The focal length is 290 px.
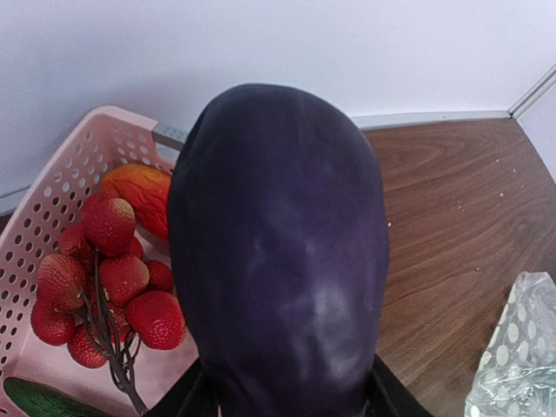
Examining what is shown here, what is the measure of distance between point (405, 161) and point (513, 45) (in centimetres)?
33.7

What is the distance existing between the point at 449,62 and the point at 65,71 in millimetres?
478

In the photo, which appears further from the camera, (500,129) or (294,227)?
(500,129)

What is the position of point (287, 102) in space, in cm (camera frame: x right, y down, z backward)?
(0.0, -3.0, -7.3)

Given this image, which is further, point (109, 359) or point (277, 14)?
point (277, 14)

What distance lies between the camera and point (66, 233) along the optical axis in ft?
0.568

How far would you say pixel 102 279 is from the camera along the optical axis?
16.7 cm

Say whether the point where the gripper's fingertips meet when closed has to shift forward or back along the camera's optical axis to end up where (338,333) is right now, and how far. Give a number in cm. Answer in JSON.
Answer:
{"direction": "back", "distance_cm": 2.8}

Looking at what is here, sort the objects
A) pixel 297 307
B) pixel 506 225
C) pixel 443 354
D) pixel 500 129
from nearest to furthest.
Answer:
pixel 297 307 < pixel 443 354 < pixel 506 225 < pixel 500 129

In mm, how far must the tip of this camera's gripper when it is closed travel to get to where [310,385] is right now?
31

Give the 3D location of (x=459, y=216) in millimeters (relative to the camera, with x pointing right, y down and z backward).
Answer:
(245, -1, -363)

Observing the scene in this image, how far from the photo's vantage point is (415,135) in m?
0.410

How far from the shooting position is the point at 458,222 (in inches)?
14.09

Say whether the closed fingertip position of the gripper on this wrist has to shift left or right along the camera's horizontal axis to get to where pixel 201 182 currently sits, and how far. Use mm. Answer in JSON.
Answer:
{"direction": "left", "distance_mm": 21}

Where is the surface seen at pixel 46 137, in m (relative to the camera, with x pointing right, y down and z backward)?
(-0.232, -0.077, -0.211)

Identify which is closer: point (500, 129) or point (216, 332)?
point (216, 332)

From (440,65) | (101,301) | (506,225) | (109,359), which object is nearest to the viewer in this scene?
(109,359)

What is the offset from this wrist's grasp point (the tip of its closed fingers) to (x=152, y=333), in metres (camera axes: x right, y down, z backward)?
(-0.086, 0.020, -0.070)

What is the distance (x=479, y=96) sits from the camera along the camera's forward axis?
48.7cm

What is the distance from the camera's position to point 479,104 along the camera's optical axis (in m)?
0.520

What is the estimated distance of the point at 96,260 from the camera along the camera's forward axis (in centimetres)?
17.2

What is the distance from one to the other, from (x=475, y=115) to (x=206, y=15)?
0.569 m

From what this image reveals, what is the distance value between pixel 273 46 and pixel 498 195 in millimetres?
433

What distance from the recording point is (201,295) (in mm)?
68

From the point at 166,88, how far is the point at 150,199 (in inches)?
4.21

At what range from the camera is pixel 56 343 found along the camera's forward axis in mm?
152

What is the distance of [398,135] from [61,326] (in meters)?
0.450
